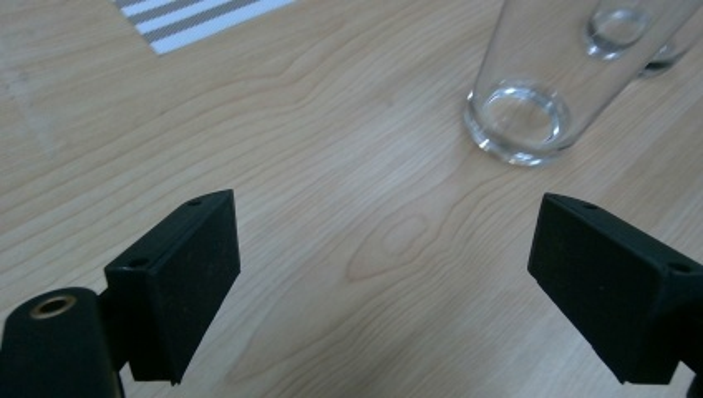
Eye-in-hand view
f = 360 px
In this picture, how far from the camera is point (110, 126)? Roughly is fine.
0.18m
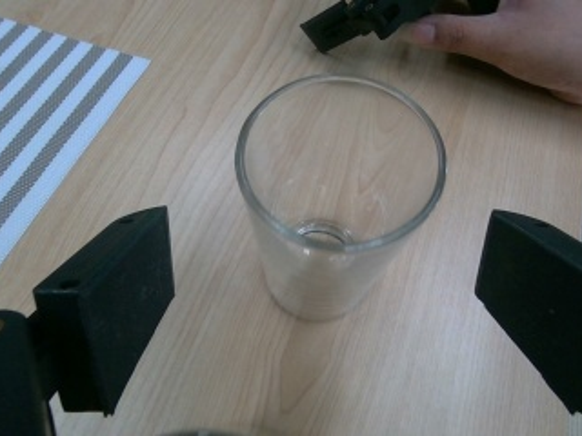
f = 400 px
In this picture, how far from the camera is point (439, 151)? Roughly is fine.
0.12m
